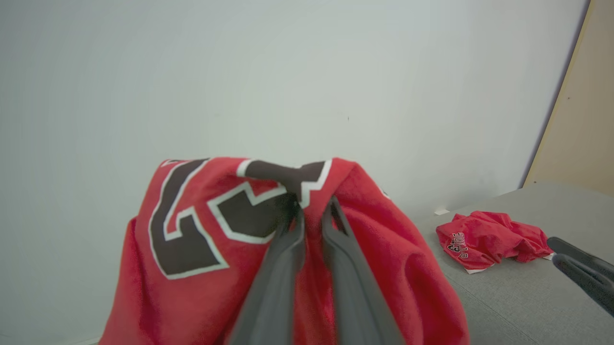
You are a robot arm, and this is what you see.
Q1. Does point x=123, y=172 lie beyond 20 centimetres of the camera? Write 1 for yes and 0 for no.
A1. 1

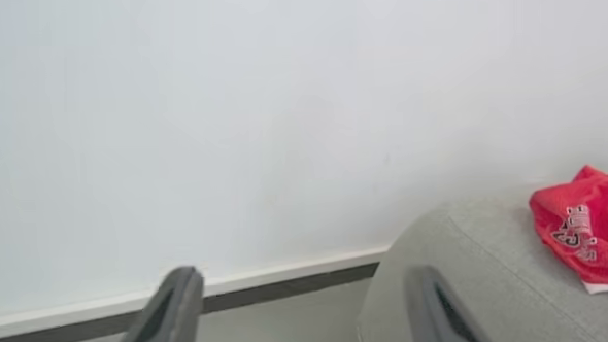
Q2. Does point x=453, y=111 lie beyond 50 centimetres of the camera? Write 1 for yes and 0 for no.
A2. 1

